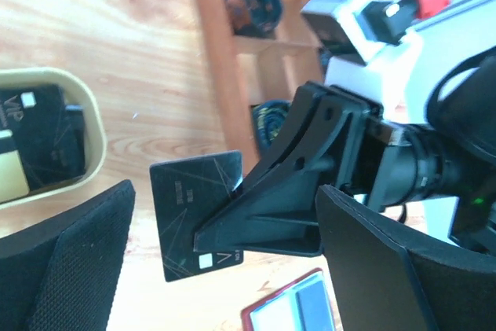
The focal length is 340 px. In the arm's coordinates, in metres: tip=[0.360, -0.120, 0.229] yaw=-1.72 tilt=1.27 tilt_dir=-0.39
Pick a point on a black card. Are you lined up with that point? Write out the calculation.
Black card: pixel (31, 107)
Spot straight below the gripper: (161, 203)
Error right in the picture ≈ -0.065 m
Error up in the picture ≈ 0.086 m
Picture right, in the arm's axes = (cos(yaw), sin(yaw)) = (cos(-1.72), sin(-1.72)) = (-0.149, -0.989)
Picture up, in the arm's axes = (-sin(yaw), cos(yaw)) = (0.989, -0.149)
Move = error right · picture right + error up · picture up = -0.065 · (-0.149, -0.989) + 0.086 · (0.989, -0.149) = (0.095, 0.051) m
Target = tip + move = (0.360, -0.120) + (0.095, 0.051) = (0.455, -0.069) m
Distance to move = √(0.095² + 0.051²) = 0.108 m
Lined up (within 0.02 m)? 0.108 ≥ 0.02, so no
